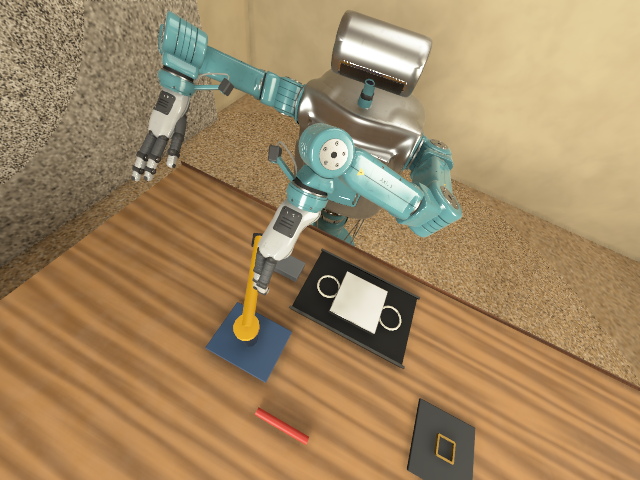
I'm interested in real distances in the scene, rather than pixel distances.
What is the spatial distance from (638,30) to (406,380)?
243.3 cm

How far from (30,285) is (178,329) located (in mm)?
385

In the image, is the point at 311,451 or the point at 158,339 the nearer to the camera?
the point at 311,451

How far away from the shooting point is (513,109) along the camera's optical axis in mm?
1929

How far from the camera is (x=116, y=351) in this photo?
0.566 m

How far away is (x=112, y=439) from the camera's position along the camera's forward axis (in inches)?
19.20

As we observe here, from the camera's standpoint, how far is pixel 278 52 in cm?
236.6

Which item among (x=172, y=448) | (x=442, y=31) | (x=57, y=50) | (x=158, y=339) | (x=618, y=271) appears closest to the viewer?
(x=172, y=448)

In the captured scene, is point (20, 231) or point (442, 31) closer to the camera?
point (20, 231)

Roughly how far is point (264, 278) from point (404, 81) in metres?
0.511

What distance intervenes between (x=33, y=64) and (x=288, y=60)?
188.1 cm

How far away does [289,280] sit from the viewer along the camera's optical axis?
73.7 cm

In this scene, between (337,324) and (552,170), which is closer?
(337,324)

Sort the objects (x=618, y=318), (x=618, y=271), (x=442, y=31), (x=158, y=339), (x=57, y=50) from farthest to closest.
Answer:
(x=618, y=271)
(x=618, y=318)
(x=442, y=31)
(x=57, y=50)
(x=158, y=339)

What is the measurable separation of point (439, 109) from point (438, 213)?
86.32 inches

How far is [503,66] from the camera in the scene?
1775 mm

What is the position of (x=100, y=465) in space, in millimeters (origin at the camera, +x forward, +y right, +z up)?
(466, -424, -435)

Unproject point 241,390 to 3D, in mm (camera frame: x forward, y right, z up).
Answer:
(569, -185, -355)

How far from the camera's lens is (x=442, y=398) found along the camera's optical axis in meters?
0.638

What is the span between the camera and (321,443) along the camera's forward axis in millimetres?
543

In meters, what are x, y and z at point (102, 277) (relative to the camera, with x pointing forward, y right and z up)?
(0.647, -0.583, -0.100)

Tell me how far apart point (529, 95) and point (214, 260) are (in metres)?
2.486

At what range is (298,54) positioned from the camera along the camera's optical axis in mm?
2303
